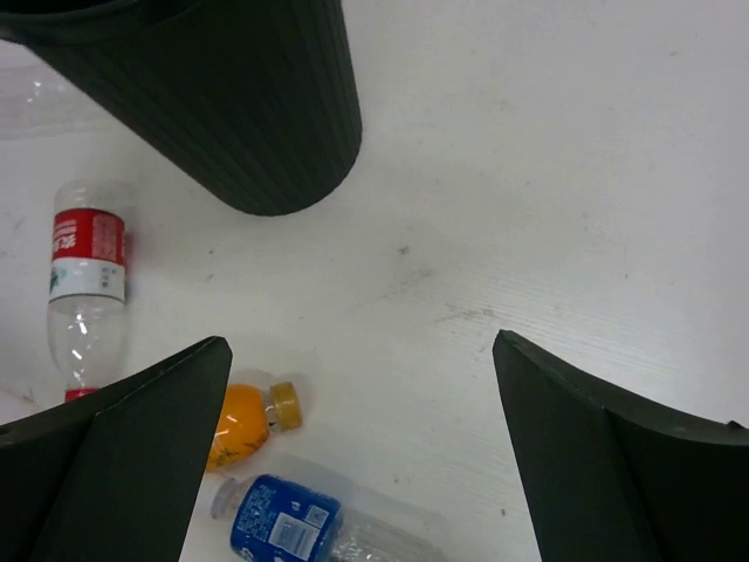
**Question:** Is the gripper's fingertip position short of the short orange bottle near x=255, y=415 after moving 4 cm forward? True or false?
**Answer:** true

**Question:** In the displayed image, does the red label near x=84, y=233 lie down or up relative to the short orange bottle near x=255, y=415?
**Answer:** up

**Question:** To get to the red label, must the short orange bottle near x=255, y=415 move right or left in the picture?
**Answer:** left

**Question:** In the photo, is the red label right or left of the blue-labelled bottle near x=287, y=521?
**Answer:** left

